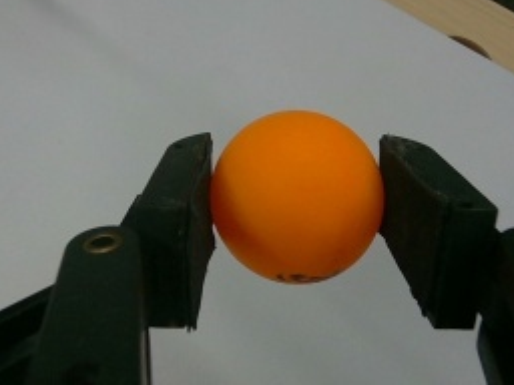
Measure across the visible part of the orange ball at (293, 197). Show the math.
True size ≈ 3.5 cm
Endpoints: (211, 197), (382, 197)
Size in the image = 382 - 211 = 171 px
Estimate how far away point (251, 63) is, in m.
0.29
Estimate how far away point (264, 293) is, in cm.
21.4
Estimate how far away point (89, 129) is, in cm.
25.2
